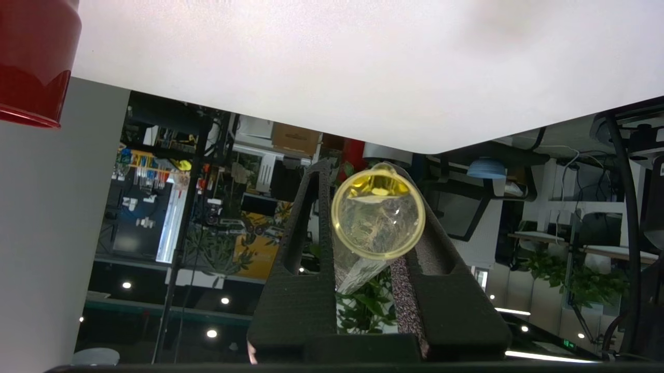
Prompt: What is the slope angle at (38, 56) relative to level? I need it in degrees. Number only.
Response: 86

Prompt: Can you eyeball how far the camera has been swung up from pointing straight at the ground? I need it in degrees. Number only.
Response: 86

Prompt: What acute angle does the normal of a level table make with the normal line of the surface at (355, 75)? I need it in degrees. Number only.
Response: 0

